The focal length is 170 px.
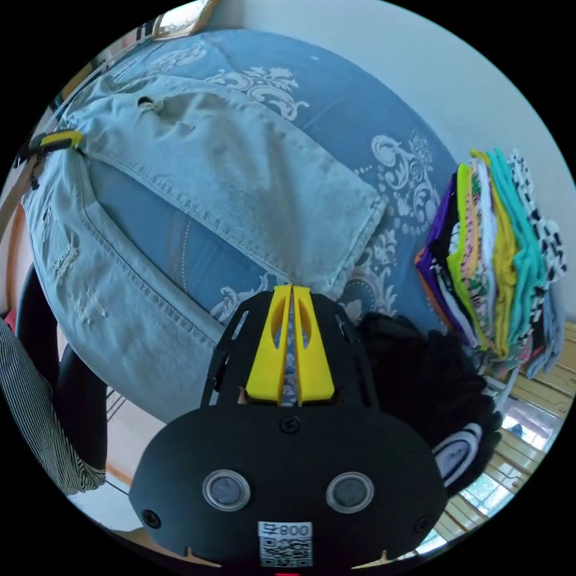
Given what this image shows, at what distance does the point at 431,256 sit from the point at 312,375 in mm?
298

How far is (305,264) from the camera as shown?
0.736 ft

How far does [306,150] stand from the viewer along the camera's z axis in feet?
0.70

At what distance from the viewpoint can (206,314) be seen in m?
0.20

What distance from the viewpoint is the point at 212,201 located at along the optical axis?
0.589ft

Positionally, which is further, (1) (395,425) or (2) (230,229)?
(2) (230,229)

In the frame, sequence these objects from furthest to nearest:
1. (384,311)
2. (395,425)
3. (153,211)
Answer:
(384,311)
(153,211)
(395,425)

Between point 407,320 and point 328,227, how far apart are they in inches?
7.19

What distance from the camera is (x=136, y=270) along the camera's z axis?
0.18 m

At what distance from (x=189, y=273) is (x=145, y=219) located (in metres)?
0.10

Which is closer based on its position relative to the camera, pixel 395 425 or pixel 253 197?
pixel 395 425

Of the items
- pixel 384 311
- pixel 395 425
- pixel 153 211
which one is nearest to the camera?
pixel 395 425

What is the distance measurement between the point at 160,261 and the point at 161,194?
0.09 metres

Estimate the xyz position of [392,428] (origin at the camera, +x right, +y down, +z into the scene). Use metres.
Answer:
(0.035, 0.047, 0.039)

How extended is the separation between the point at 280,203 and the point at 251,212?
0.04 metres

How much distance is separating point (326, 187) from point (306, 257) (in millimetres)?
110

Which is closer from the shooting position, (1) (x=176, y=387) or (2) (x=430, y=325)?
(1) (x=176, y=387)

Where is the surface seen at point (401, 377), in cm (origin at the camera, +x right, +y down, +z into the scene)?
(12.4, 9.7, 14.7)

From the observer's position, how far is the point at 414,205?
257 mm

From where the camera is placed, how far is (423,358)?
14.0 centimetres

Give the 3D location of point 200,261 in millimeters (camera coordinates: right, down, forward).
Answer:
(-110, -34, 199)

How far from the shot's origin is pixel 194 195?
17.4 cm

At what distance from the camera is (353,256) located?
9.11 inches
